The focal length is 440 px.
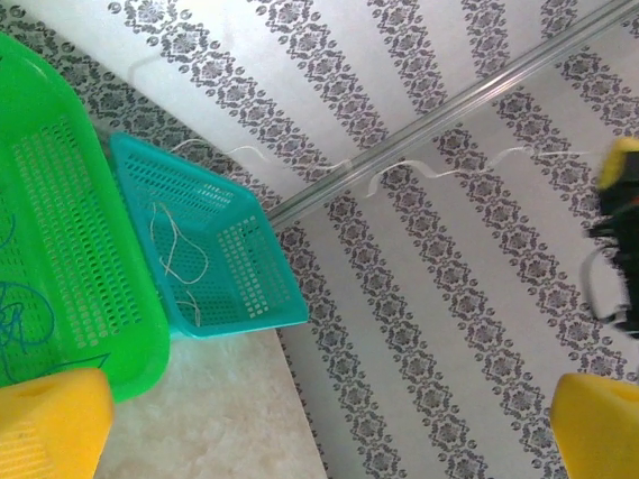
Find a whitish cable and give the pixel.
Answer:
[426, 168]

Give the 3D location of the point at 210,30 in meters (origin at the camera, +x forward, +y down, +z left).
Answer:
(0.576, -0.275, 0.143)

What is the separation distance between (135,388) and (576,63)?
91.1 centimetres

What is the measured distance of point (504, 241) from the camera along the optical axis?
2.613 ft

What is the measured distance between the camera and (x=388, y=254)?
88.6cm

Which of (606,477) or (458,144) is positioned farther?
(458,144)

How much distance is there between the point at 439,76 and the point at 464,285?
391mm

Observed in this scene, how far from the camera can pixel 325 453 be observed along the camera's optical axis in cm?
82.9

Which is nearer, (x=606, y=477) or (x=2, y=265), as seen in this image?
(x=606, y=477)

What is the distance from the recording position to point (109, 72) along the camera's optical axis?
572 mm

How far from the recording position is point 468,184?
85.1 cm

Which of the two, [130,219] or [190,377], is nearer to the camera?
[130,219]

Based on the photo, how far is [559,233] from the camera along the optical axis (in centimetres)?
76.0

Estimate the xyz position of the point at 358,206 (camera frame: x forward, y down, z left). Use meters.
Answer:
(0.942, -0.070, -0.084)

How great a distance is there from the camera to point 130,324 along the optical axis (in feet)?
1.384

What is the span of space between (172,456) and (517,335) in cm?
56.8

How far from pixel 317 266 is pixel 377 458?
38.5cm

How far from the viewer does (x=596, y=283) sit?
0.716 m
